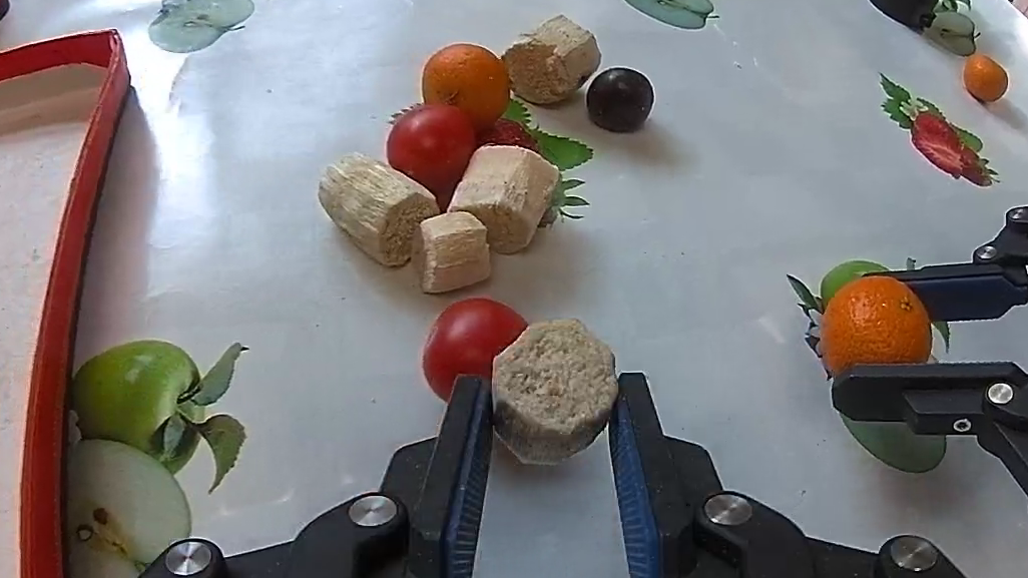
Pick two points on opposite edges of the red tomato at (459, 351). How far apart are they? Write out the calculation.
Physical size ≈ 2.9 cm
Edges: (432, 389), (496, 302)
Apparent size = √((496 − 432)² + (389 − 302)²) = 108 px
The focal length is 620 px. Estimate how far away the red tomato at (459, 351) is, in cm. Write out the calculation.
Depth = focal length × physical size / apparent size = 620 × 2.9 / 108 = 16.6 cm
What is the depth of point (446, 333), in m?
0.160
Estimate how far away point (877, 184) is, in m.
0.270
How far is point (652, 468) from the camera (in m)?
0.089
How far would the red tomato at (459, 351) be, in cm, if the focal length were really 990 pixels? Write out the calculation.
Depth = focal length × physical size / apparent size = 990 × 2.9 / 108 = 26.6 cm
